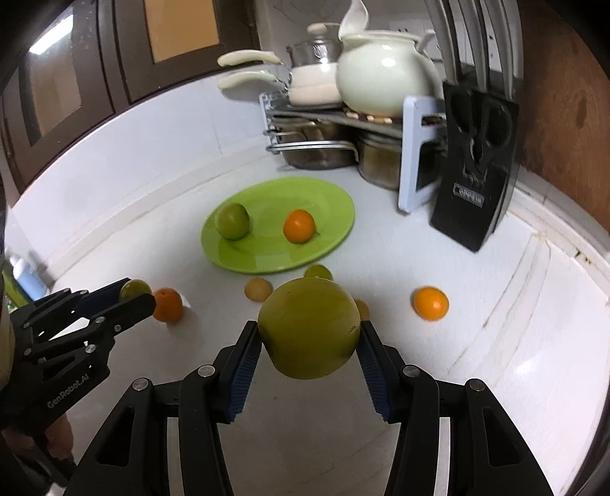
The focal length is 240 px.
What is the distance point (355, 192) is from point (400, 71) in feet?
0.71

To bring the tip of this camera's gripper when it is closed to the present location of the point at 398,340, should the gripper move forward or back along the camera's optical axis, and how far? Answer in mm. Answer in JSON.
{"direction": "forward", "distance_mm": 66}

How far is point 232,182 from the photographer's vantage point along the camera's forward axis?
0.48 meters

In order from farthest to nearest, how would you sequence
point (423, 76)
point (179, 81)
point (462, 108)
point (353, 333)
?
point (179, 81), point (423, 76), point (462, 108), point (353, 333)

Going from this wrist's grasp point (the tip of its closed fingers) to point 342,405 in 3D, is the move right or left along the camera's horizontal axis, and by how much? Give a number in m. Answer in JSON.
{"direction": "right", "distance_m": 0.026}

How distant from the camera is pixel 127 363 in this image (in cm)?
19.8

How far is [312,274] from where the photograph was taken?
233mm

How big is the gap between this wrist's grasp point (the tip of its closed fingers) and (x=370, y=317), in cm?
10.7

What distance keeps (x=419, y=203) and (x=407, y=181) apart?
0.06 meters

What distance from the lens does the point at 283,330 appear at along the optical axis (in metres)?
0.10

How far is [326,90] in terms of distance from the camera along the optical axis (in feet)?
1.11

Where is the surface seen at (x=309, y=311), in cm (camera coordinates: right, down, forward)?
(0.0, 2.0, 9.6)

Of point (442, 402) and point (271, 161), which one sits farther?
point (271, 161)

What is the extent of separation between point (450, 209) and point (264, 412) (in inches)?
11.99

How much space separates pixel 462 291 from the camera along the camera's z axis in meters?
0.22

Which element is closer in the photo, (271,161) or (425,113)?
(425,113)

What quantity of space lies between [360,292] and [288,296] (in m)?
0.15

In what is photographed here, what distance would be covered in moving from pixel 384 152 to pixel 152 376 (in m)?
0.43

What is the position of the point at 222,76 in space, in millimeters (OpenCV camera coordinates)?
(-194, -421, 384)

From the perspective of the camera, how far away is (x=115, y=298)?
13.7 cm

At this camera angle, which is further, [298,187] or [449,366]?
[298,187]

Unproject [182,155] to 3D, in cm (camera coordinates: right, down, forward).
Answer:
(-29.2, -24.8, 45.0)

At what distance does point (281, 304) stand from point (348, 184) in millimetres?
354

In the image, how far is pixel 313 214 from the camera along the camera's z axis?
1.104ft

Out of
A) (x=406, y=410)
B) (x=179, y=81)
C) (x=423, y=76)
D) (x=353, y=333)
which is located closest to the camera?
(x=406, y=410)

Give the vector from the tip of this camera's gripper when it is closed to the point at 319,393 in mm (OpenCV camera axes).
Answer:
(8, 71, 42)

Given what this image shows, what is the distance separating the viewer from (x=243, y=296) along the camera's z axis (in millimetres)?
253
